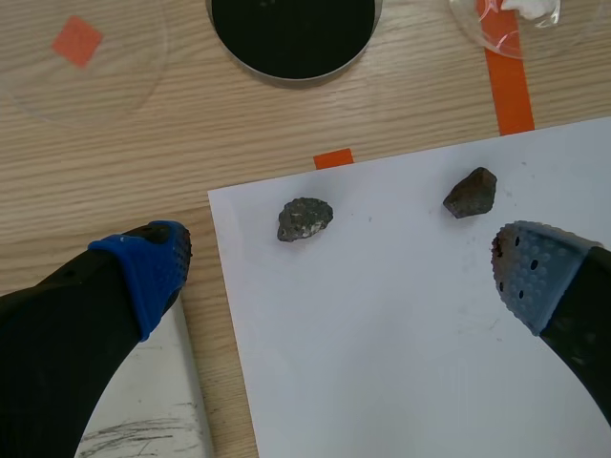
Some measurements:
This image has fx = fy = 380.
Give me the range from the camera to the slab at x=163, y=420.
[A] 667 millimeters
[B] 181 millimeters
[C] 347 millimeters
[B]
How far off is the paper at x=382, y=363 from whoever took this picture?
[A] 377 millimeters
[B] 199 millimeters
[B]
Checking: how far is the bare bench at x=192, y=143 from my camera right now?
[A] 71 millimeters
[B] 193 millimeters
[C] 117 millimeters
[B]
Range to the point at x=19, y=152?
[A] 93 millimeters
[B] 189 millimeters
[B]
